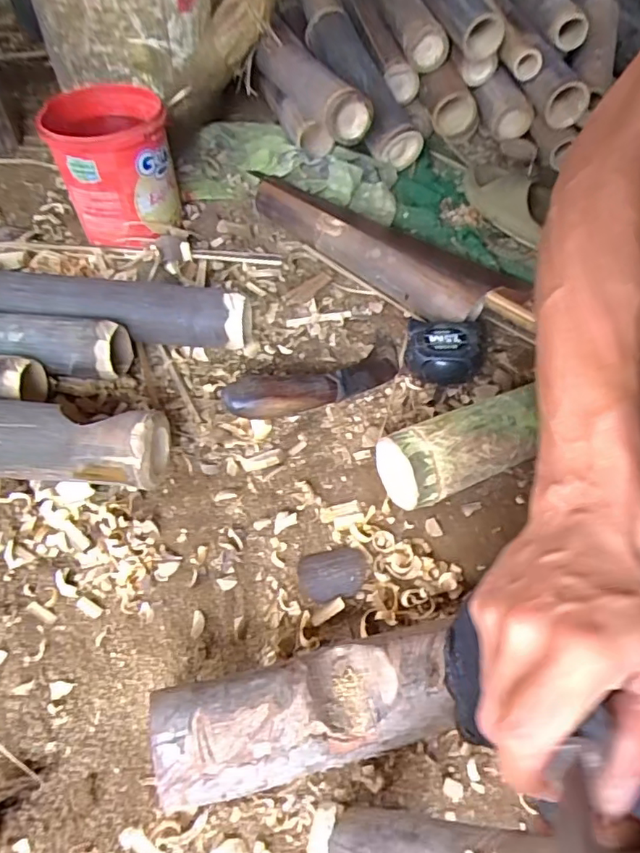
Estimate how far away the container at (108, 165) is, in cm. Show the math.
Edge pixels: (109, 83), (108, 247)
Physical size ≈ 20.6 cm
Apparent size = √((109 - 108)² + (247 - 83)²) = 164 px
Focal length ≈ 550 px
Distance from the camera = focal length · physical size / apparent size = 550 · 20.6 / 164 = 69.1 cm
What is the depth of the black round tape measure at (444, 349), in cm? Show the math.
Edge pixels: (403, 353), (484, 353)
Physical size ≈ 9.1 cm
Apparent size = 484 - 403 = 81 px
Distance from the camera = focal length · physical size / apparent size = 550 · 9.1 / 81 = 61.8 cm
